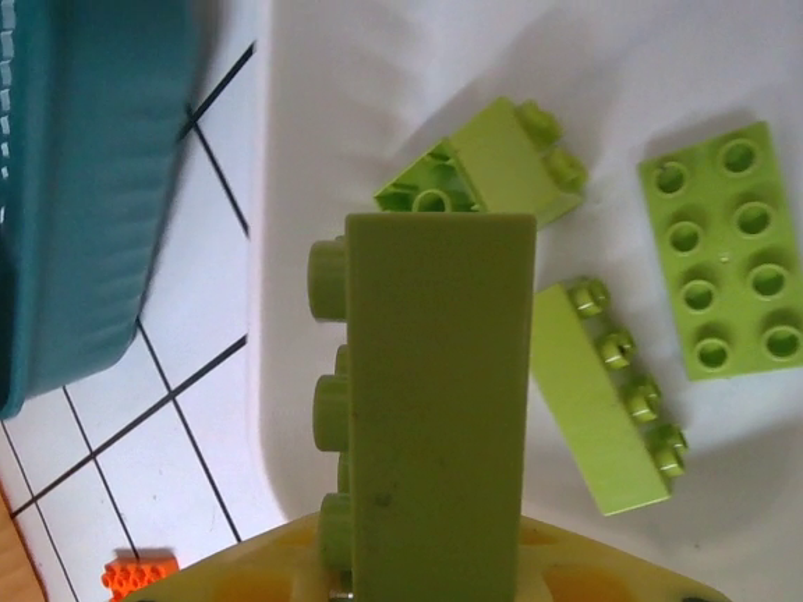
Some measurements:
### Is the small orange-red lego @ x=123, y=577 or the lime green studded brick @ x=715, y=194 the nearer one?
The lime green studded brick is nearer the lens.

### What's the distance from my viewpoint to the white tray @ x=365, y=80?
18.0 cm, roughly.

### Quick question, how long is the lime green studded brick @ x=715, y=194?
Best guess, 6.2 cm.

